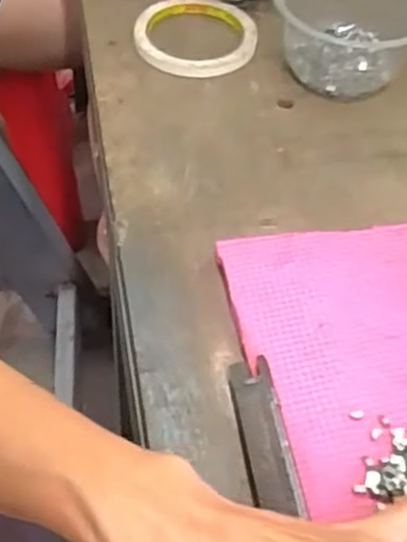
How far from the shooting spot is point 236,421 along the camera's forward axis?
37.1 centimetres

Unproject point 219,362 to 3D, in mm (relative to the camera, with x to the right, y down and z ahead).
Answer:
(8, 49, 391)

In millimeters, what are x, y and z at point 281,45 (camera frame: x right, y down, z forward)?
(61, -178, 553)

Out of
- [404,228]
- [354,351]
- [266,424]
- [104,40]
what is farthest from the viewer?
[104,40]

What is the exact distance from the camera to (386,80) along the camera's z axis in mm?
530

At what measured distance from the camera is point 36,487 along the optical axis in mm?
274

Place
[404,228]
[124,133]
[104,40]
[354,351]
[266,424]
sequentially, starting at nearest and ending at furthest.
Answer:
[266,424] → [354,351] → [404,228] → [124,133] → [104,40]

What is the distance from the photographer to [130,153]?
485 mm

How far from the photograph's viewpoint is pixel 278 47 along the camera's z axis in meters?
0.556

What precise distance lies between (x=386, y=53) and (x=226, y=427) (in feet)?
1.054

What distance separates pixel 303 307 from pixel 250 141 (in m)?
0.150

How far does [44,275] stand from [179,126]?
0.584 metres

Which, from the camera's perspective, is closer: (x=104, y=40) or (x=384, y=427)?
(x=384, y=427)

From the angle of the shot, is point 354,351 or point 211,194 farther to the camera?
point 211,194

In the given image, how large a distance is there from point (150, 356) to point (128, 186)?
0.438 ft

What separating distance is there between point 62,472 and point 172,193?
235mm

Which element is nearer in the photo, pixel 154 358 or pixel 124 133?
pixel 154 358

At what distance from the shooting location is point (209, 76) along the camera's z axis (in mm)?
536

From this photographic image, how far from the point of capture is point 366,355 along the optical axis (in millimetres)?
388

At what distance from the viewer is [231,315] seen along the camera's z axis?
402mm

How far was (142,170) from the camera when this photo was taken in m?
0.479

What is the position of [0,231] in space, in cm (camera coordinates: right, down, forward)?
(-27.9, -5.5, 95.6)

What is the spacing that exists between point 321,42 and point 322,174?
0.391ft
